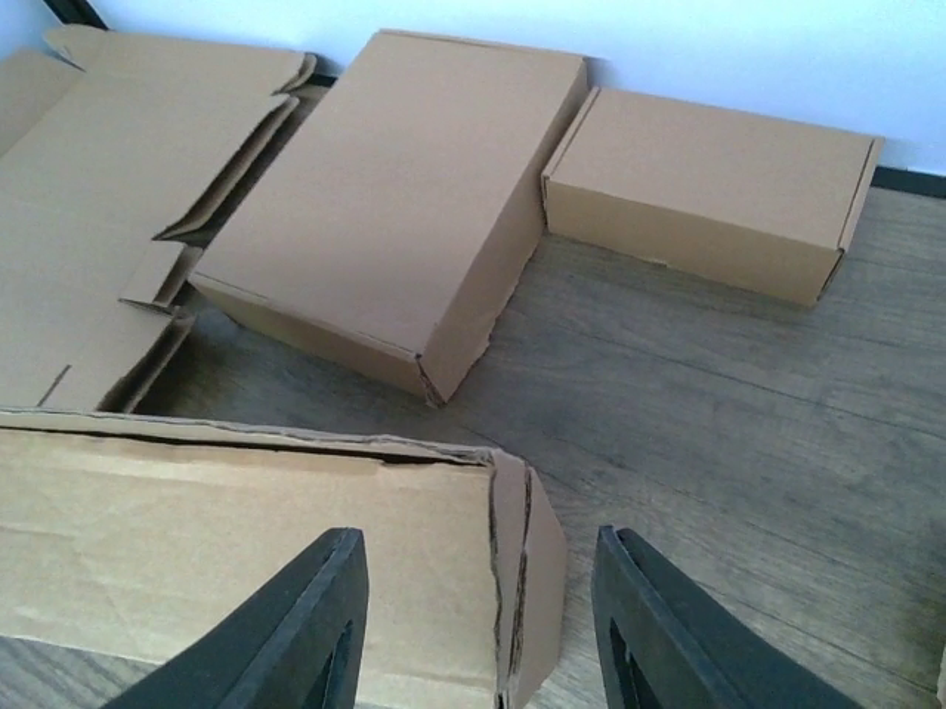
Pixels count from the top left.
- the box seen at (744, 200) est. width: 4.2 inches
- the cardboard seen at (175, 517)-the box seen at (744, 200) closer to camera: the cardboard
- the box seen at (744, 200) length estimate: 7.1 inches
